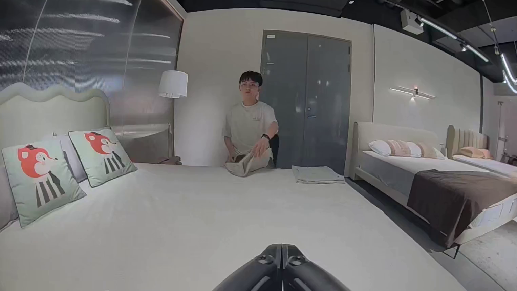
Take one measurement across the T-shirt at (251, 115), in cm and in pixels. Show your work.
Real size ~ 40.9 cm
Opposite edges: (231, 139), (264, 102)
Size in pixels = sqrt((264 - 231)**2 + (139 - 102)**2) = 50 px
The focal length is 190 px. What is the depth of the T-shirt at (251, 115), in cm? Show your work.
Distance = focal length * real size / size in pixels = 190 * 40.9 / 50 = 155.4 cm
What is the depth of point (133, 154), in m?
1.712
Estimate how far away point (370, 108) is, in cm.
293.3
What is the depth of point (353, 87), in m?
2.844
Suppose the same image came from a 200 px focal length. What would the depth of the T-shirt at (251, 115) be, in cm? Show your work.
Distance = focal length * real size / size in pixels = 200 * 40.9 / 50 = 163.6 cm
